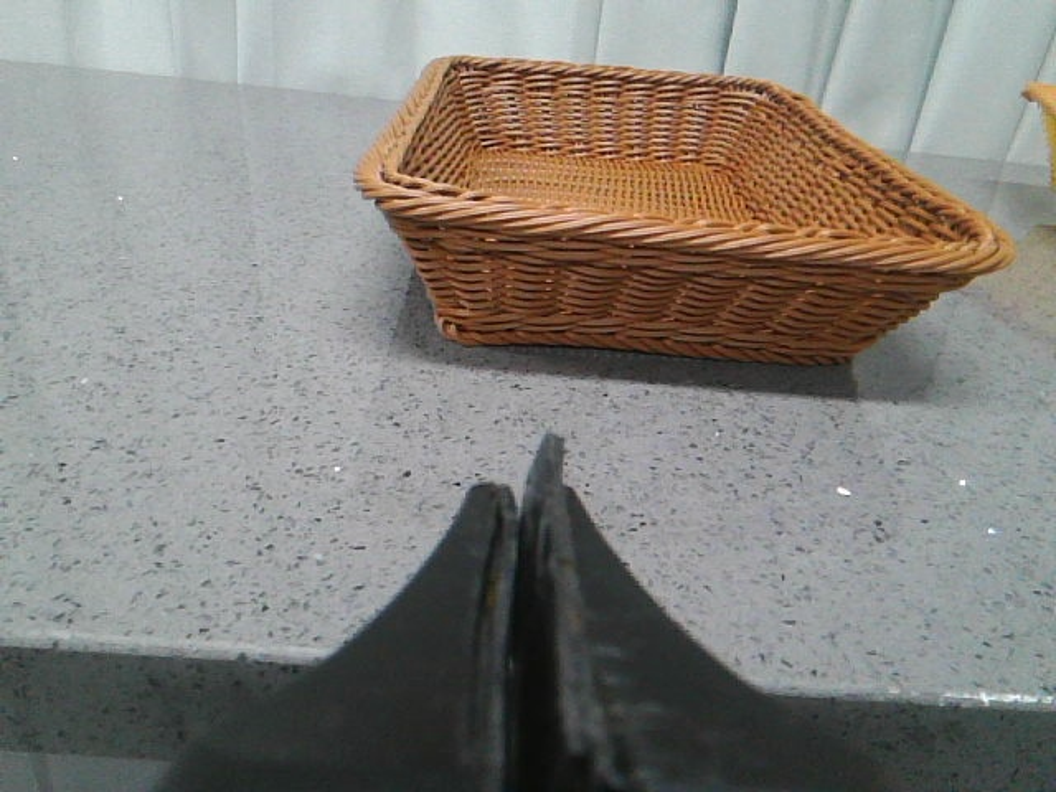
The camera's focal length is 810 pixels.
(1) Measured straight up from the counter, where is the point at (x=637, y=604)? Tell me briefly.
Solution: It's 8.9 centimeters up.
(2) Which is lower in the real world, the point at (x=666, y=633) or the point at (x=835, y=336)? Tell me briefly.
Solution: The point at (x=835, y=336) is lower.
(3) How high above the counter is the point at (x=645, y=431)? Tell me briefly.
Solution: It's 0.0 centimeters up.
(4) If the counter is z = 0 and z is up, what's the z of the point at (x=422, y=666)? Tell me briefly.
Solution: It's 9.4 centimeters up.
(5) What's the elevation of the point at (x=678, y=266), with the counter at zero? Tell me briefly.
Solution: It's 5.1 centimeters up.
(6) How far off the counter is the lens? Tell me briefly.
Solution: It's 15.0 centimeters up.
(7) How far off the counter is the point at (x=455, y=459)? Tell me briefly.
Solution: It's 0.0 centimeters up.
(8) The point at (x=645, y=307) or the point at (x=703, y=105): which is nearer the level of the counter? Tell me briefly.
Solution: It's the point at (x=645, y=307).
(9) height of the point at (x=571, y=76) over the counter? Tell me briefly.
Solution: Its height is 6.2 centimeters.
